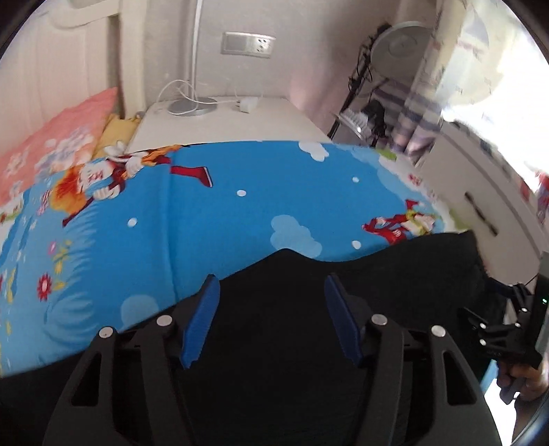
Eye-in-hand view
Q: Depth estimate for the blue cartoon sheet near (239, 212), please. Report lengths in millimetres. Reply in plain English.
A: The camera sees the blue cartoon sheet near (239, 212) at a depth of 276 mm.
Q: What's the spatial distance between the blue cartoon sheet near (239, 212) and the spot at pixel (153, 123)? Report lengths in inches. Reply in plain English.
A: Measured point to point, the blue cartoon sheet near (239, 212) and the spot at pixel (153, 123) are 17 in apart.
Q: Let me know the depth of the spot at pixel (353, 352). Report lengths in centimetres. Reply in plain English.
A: The estimated depth of the spot at pixel (353, 352) from the camera is 7 cm.
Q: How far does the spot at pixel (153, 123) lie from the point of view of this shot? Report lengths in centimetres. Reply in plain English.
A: The spot at pixel (153, 123) has a depth from the camera of 47 cm.
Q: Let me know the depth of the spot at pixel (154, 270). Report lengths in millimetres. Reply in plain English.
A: The range from the camera to the spot at pixel (154, 270) is 199 mm.
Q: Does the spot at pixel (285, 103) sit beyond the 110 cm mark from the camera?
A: No.
